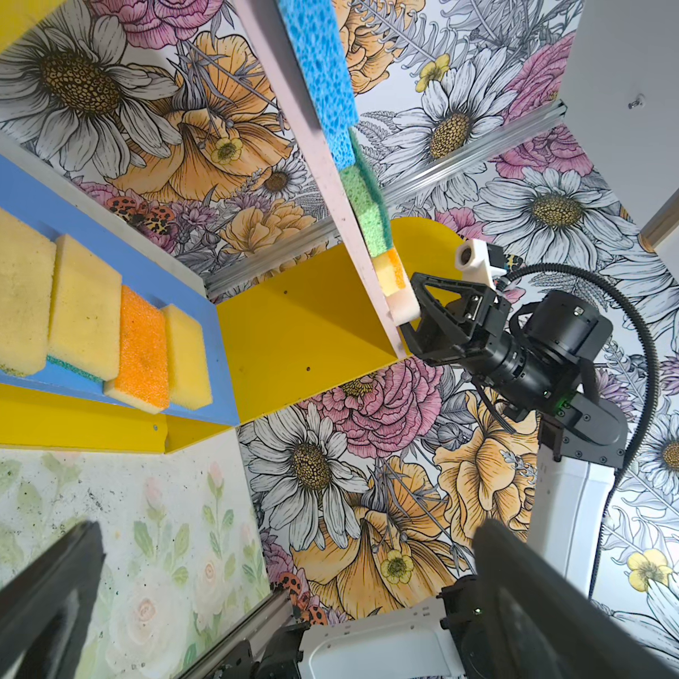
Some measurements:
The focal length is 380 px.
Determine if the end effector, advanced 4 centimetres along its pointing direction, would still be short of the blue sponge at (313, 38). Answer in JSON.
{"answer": true}
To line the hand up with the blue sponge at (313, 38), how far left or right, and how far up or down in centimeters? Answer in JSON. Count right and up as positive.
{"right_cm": 1.0, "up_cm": 11.1}
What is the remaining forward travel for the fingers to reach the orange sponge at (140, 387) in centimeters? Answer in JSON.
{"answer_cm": 24.9}
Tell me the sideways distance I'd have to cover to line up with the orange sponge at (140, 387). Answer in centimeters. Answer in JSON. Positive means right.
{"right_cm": -14.3}
